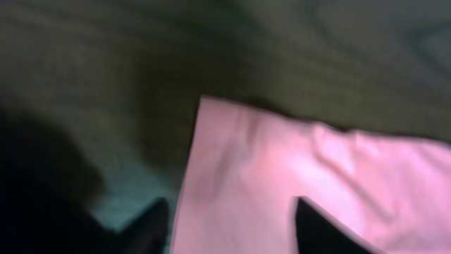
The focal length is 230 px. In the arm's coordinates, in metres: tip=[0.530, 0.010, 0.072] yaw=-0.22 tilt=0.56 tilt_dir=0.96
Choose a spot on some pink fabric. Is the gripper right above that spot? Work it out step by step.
Pink fabric: pixel (268, 158)
Spot straight below the gripper: (201, 178)
Gap right in the image ≈ 0.053 m
Gap up in the image ≈ 0.015 m
Image right, in the arm's axes = (cos(yaw), sin(yaw)) = (cos(-0.22), sin(-0.22)) = (0.976, -0.218)
Image up, in the arm's axes = (-sin(yaw), cos(yaw)) = (0.218, 0.976)
Move = gap right × image right + gap up × image up = 0.053 × (0.976, -0.218) + 0.015 × (0.218, 0.976) = (0.055, 0.003) m
Goal = tip + move = (0.530, 0.010) + (0.055, 0.003) = (0.585, 0.013) m
Length of the move = √(0.055² + 0.003²) = 0.055 m
Lined up (within 0.02 m)? 0.055 ≥ 0.02, so no
